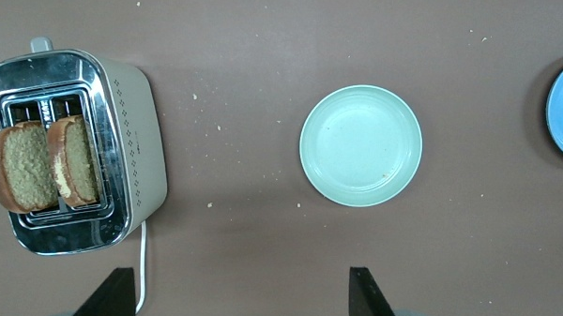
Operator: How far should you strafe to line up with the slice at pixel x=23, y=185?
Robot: left 264mm
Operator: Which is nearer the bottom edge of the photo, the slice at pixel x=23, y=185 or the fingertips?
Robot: the fingertips
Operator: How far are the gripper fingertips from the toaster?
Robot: 376mm
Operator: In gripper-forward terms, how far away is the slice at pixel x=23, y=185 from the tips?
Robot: 244mm
